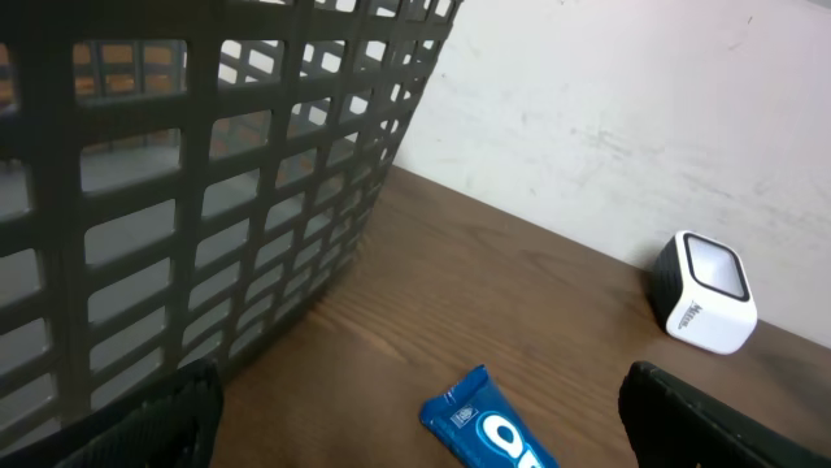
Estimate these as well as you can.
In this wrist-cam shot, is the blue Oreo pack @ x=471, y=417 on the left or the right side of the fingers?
right
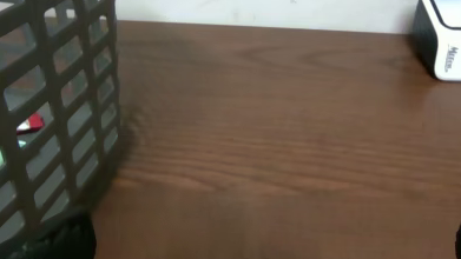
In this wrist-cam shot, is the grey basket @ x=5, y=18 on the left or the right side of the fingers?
left
